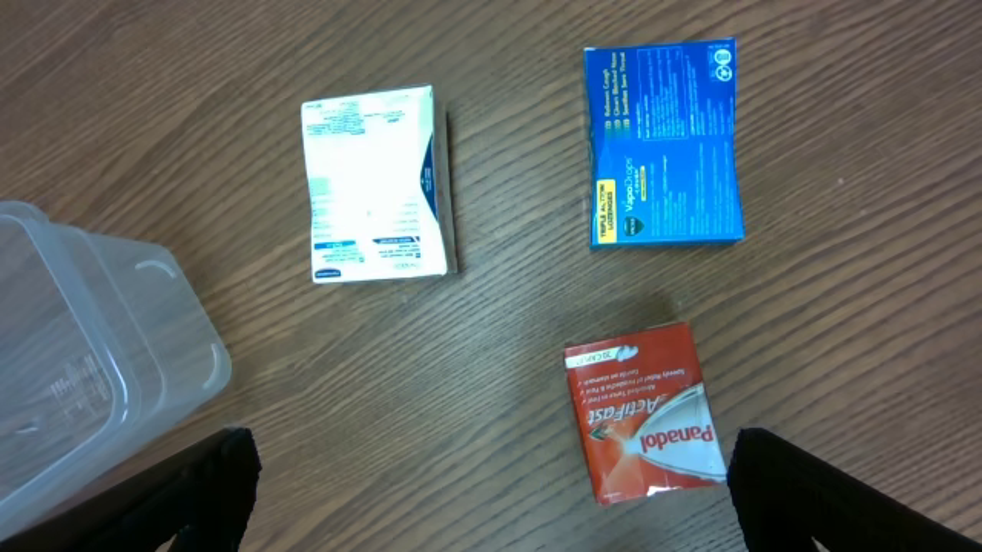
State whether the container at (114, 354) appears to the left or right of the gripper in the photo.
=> left
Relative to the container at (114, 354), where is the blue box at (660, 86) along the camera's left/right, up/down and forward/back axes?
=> right by 10.8 inches; up by 5.6 inches; forward by 1.6 inches
